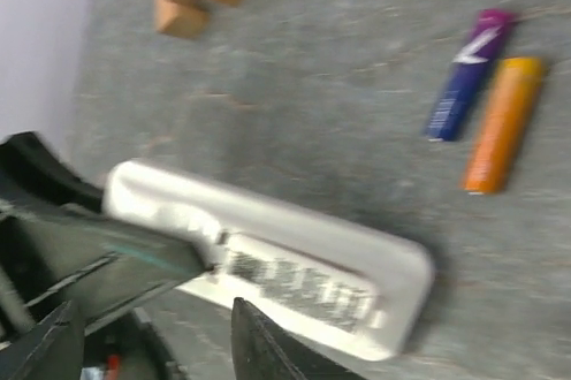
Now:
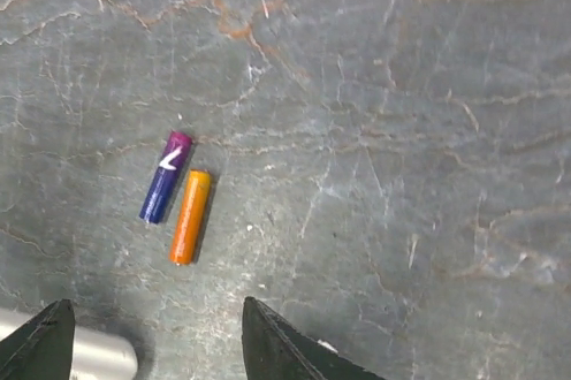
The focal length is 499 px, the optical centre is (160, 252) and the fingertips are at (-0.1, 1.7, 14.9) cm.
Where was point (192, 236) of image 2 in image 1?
[501, 155]
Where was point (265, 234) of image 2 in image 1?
out of view
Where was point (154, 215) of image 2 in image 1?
[446, 131]
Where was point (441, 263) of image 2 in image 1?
out of view
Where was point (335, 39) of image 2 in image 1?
out of view
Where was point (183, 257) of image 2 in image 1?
[485, 184]
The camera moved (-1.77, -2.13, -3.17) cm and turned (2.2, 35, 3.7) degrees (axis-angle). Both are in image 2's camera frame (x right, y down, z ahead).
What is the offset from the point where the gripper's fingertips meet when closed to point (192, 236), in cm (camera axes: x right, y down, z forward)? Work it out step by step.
Same point in image 1: (501, 155)
Lens distortion: small
With the camera's turn undone = (501, 155) rotated by (-2.2, -35, -3.7) degrees = (149, 181)
Parallax in y = 181 - 236 = -55 px
Pixels from centre = 181 - 252 = -71 px
Depth = (focal length · move down - pixels from centre · move ahead) / parallax = (499 · (-2.13) - (-71) · (-3.17)) / (-55) = (-1062.87 - 225.07) / (-55) = -1287.94 / (-55) = 23.4 cm
Right of the camera = (x - centre x) · depth / focal length = (192 - 160) · 23.4 / 499 = 1.5 cm
Down from the camera = (y - centre y) · depth / focal length = (236 - 252) · 23.4 / 499 = -0.8 cm
From the fingertips = (right, down, depth) - fingertips = (1.5, -0.8, 23.4) - (-0.1, 1.7, 14.9) = (1.6, -2.5, 8.5) cm
Between the fingers? no
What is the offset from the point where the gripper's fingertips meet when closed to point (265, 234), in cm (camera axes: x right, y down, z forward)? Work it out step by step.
Same point in image 1: out of view, so can't triangulate
Depth ≈ 21.7 cm
Right of the camera = (x - centre x) · depth / focal length = (265 - 160) · 21.7 / 499 = 4.6 cm
Down from the camera = (y - centre y) · depth / focal length = (234 - 252) · 21.7 / 499 = -0.8 cm
From the fingertips = (right, down, depth) - fingertips = (4.6, -0.8, 21.7) - (-0.1, 1.7, 14.9) = (4.7, -2.5, 6.8) cm
Between the fingers? no
